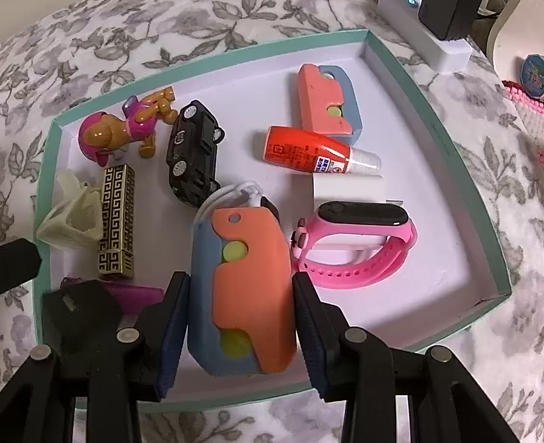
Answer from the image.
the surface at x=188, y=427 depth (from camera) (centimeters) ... 14.4
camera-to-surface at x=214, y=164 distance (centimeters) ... 19.3
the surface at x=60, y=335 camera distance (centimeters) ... 11.3
